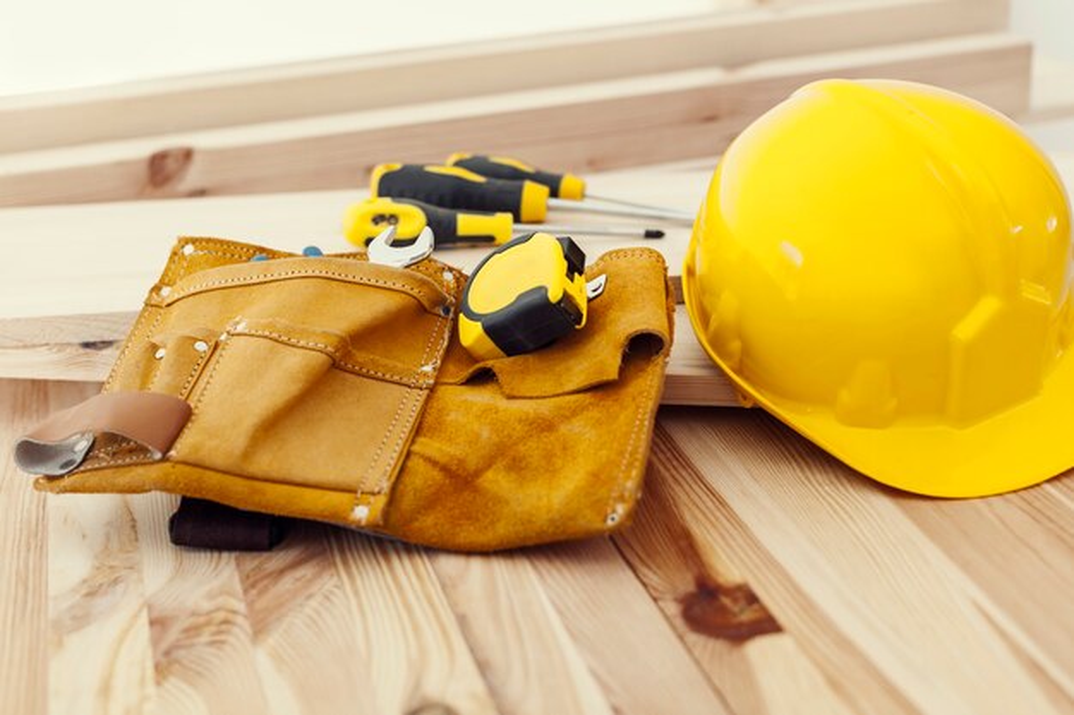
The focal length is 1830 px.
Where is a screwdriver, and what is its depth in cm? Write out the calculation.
Pixel: (457, 223)
Edge pixels: (343, 220), (663, 234)
Size in the image = √((663 - 343)² + (234 - 220)²) = 320 px
Actual size ≈ 17.9 cm
Distance = focal length × actual size / size in the image = 1830 × 17.9 / 320 = 102.4 cm
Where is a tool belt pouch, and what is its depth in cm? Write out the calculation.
Pixel: (371, 403)
Edge pixels: (21, 439), (654, 408)
Size in the image = √((654 - 21)² + (439 - 408)²) = 634 px
Actual size ≈ 29.4 cm
Distance = focal length × actual size / size in the image = 1830 × 29.4 / 634 = 84.9 cm
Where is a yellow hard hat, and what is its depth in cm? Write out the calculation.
Pixel: (892, 287)
Edge pixels: (769, 112), (1037, 482)
Size in the image = √((1037 - 769)² + (482 - 112)²) = 457 px
Actual size ≈ 21.5 cm
Distance = focal length × actual size / size in the image = 1830 × 21.5 / 457 = 86.1 cm
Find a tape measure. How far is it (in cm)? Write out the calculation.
Pixel: (525, 297)
Edge pixels: (460, 340), (584, 256)
Size in the image = √((584 - 460)² + (340 - 256)²) = 150 px
Actual size ≈ 7.2 cm
Distance = focal length × actual size / size in the image = 1830 × 7.2 / 150 = 87.8 cm
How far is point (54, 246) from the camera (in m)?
1.088
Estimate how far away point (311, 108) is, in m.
1.295
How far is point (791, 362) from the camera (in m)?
0.877
